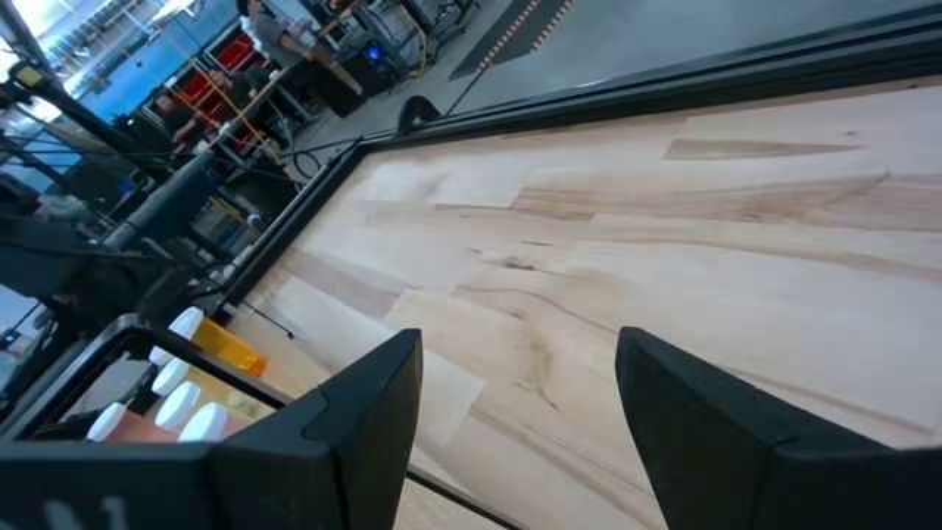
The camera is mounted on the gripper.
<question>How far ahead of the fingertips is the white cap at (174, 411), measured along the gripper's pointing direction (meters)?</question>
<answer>around 0.115 m</answer>
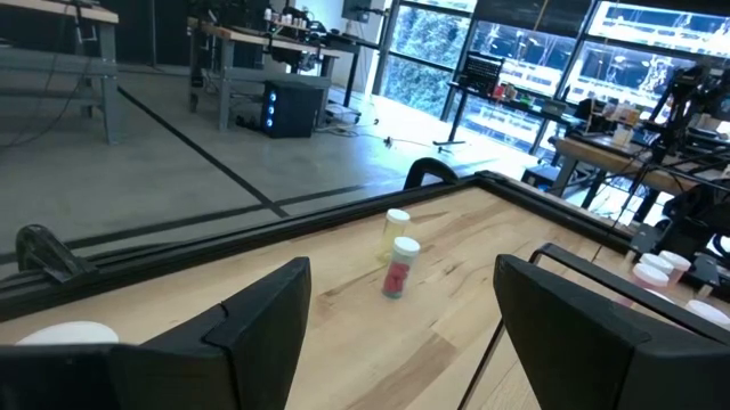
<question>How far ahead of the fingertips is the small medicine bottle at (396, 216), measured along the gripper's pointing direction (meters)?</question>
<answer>around 0.300 m</answer>
